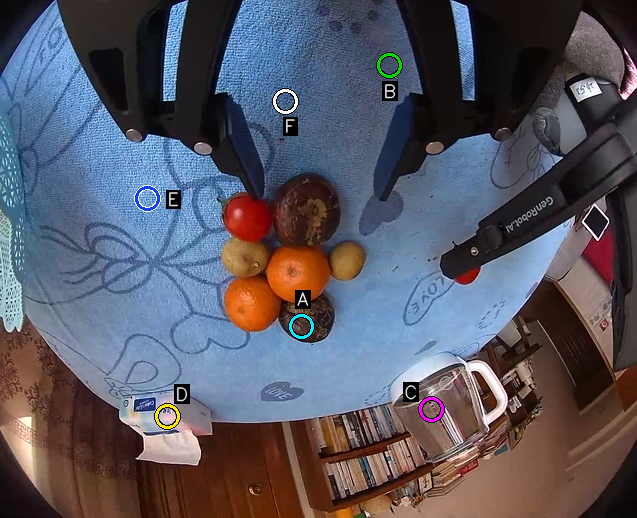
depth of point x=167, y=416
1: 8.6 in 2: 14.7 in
1
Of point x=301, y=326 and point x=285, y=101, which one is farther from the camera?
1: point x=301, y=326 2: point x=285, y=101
1
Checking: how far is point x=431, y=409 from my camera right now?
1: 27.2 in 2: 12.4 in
2
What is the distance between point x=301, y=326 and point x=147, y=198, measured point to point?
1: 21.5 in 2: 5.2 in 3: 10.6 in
2
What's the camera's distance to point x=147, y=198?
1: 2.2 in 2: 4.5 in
2
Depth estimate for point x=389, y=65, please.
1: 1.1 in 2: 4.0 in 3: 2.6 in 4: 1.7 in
2
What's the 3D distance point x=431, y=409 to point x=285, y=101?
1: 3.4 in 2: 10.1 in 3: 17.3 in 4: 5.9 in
3
